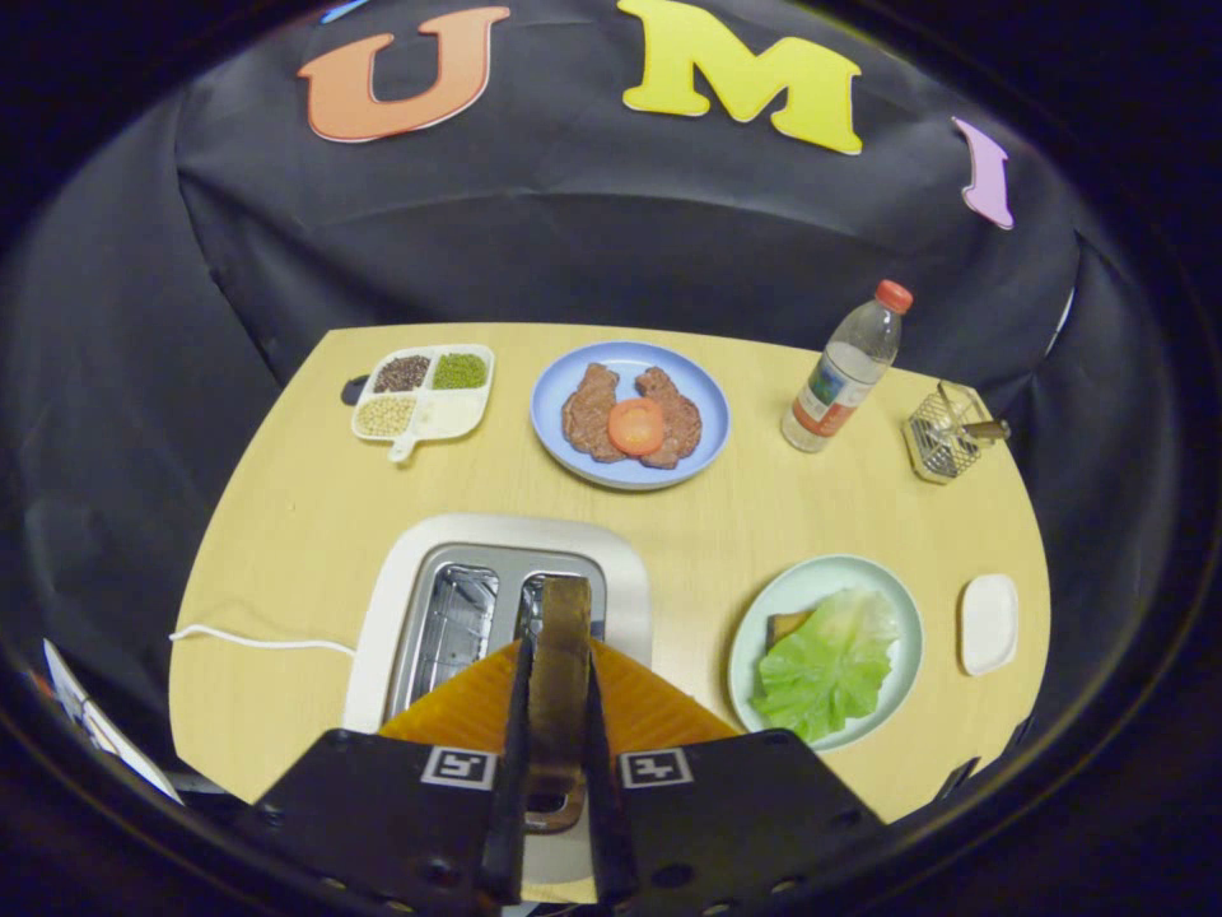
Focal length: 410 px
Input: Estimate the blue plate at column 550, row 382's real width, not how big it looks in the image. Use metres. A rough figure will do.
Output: 0.21 metres
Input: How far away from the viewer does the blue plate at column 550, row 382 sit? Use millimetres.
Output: 440 millimetres
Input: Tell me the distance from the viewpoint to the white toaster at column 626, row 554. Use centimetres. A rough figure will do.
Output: 17 centimetres
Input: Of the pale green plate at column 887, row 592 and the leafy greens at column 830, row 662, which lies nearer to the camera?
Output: the leafy greens
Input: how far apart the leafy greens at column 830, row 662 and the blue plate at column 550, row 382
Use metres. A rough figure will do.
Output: 0.42 metres
